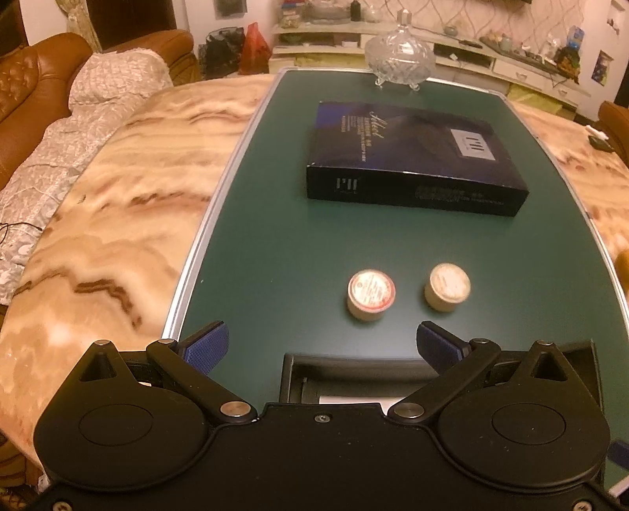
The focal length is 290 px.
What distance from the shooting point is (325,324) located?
25.4 cm

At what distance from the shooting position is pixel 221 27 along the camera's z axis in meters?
1.550

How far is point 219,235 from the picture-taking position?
312 mm

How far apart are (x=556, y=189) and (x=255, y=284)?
0.490 m

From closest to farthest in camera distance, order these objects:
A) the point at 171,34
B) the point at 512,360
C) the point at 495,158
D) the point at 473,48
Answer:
the point at 512,360
the point at 495,158
the point at 171,34
the point at 473,48

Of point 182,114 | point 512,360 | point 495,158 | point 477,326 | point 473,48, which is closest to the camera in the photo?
point 512,360

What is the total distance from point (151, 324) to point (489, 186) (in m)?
0.402

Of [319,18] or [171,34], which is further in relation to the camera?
[319,18]

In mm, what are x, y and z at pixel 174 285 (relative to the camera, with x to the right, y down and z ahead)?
(-158, 35, 288)

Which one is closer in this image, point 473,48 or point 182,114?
point 182,114

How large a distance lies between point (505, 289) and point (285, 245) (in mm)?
240

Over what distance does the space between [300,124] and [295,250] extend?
25.4cm

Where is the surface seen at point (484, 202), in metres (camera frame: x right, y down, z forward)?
(0.198, -0.061, 0.317)

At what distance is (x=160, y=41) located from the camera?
0.932m

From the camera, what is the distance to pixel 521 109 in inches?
22.92

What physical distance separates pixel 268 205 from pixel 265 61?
5.854 ft

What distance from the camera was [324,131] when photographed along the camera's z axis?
1.127 ft

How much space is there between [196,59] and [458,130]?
1515 mm

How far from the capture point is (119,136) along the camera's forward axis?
0.497 m

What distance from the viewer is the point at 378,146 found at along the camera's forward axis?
325 millimetres

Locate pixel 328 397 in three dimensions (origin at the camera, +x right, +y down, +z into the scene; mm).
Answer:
(5, 115, 213)

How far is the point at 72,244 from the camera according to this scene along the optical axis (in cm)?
32.4

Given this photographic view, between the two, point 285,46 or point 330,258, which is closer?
point 330,258
